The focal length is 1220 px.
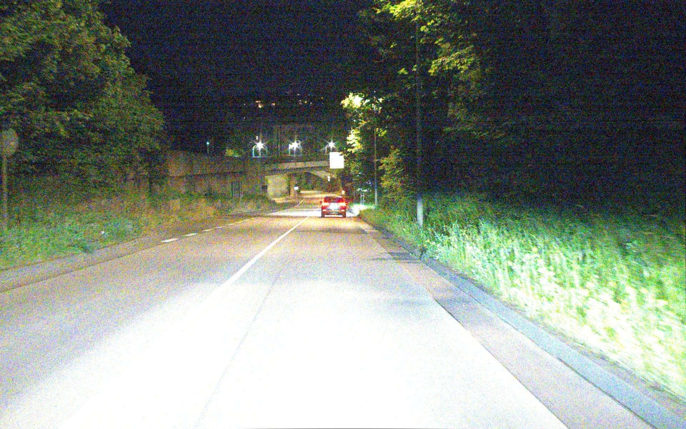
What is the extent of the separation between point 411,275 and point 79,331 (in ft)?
34.1

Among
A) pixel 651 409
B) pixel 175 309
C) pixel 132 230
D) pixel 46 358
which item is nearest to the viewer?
pixel 651 409

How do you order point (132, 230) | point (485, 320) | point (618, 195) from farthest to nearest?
point (132, 230) > point (618, 195) > point (485, 320)

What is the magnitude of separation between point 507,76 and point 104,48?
32.8 feet

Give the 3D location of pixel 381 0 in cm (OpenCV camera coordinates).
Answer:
(167, -865, 5090)

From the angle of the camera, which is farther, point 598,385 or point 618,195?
point 618,195

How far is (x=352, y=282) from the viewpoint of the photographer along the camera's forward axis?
2099cm

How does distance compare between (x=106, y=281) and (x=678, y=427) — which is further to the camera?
(x=106, y=281)

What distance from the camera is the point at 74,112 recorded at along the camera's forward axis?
32.4 m

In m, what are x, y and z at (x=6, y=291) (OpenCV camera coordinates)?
(-5.06, 1.23, 18.53)

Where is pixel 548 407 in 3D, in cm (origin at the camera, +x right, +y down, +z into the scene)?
(151, 142, 886)

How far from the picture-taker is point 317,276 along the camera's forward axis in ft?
73.4

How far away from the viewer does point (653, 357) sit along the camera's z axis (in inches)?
353

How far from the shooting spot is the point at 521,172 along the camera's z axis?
27.1 meters

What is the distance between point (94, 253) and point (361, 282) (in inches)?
272

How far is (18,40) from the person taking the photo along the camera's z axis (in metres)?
22.7

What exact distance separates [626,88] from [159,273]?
31.4 ft

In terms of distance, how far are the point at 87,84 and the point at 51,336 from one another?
21.1 metres

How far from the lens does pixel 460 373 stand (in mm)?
10480

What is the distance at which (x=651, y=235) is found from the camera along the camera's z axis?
16.9 m

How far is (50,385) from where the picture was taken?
9.70 meters

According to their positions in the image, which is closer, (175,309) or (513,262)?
(175,309)

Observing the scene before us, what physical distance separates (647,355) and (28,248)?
1645 centimetres
